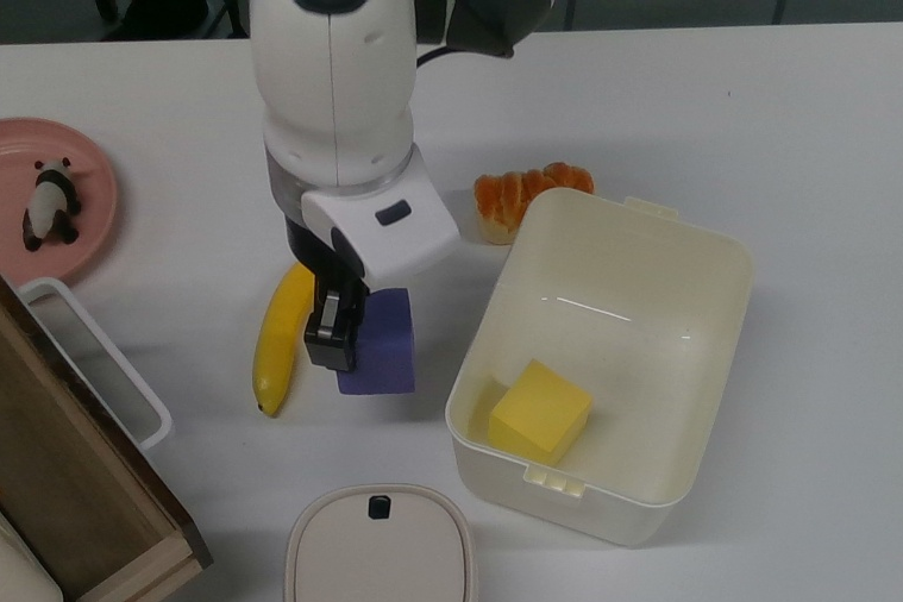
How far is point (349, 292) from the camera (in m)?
0.709
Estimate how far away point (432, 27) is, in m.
0.612
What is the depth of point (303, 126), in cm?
56.6
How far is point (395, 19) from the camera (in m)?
0.524
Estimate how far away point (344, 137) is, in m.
0.572
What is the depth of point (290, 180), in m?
0.610
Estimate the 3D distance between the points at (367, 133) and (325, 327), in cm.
16.7
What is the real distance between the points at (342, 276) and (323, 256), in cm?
2.2
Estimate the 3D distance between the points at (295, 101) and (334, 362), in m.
0.236
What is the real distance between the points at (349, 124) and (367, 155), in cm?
3.3
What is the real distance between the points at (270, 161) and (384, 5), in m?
0.139
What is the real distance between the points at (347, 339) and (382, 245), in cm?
16.0
